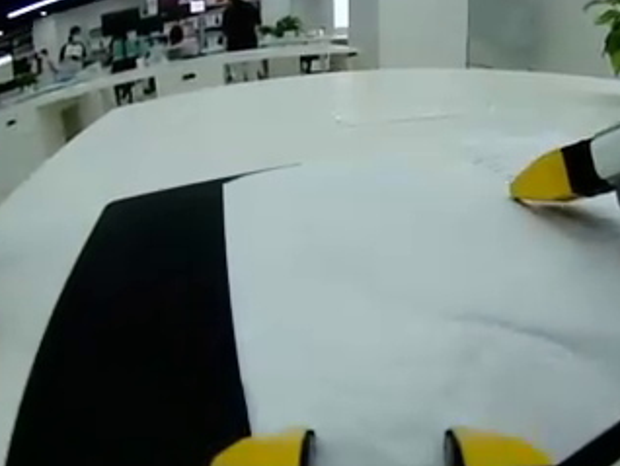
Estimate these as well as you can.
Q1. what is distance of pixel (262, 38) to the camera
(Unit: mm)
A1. Around 4698 mm

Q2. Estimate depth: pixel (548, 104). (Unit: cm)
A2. Around 59 cm

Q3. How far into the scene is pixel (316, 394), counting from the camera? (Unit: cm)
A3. Around 14 cm

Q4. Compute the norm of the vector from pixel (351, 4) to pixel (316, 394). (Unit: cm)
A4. Around 323 cm

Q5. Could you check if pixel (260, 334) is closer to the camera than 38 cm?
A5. Yes

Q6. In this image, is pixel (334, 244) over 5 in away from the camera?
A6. Yes

